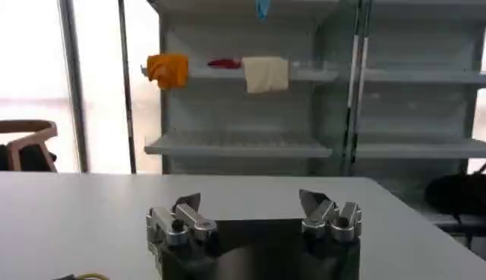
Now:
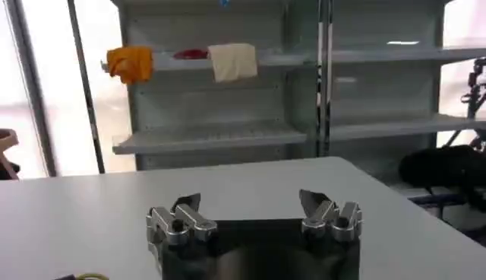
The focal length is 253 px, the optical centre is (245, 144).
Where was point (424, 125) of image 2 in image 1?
[454, 149]
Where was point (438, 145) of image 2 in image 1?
[469, 172]
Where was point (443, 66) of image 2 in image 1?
[479, 91]
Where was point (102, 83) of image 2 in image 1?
[139, 85]
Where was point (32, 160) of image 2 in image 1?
[67, 151]
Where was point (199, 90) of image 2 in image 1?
[228, 98]
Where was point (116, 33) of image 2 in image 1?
[155, 39]
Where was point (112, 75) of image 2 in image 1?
[150, 79]
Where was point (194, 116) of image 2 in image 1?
[222, 122]
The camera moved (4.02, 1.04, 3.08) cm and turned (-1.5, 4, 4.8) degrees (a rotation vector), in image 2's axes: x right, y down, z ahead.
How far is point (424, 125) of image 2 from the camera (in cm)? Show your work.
Match in image 1: (454, 149)
Lens distortion: small
With the camera's turn undone = (454, 149) rotated by (1.5, -4, -4.8) degrees = (425, 126)
Disparity in x = 425 − 424 = 1 px, too small to triangulate
Depth by eye ≈ 132.7 cm
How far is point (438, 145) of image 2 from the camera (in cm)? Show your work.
Match in image 1: (469, 172)
Lens distortion: small
With the camera's turn undone = (469, 172) rotated by (1.5, -4, -4.8) degrees = (440, 147)
Disparity in x = 440 − 438 = 2 px, too small to triangulate
Depth by eye ≈ 166.8 cm
